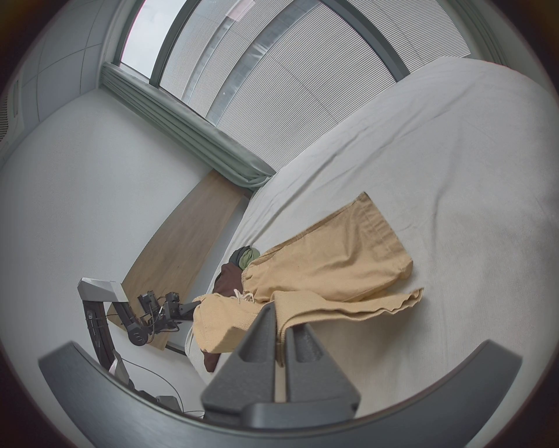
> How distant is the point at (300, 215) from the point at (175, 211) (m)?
0.956
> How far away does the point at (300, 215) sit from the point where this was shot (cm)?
54.1
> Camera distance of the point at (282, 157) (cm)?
128.7
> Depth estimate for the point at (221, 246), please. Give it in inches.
43.8
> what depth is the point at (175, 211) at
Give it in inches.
38.8
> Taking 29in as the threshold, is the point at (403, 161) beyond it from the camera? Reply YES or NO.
NO
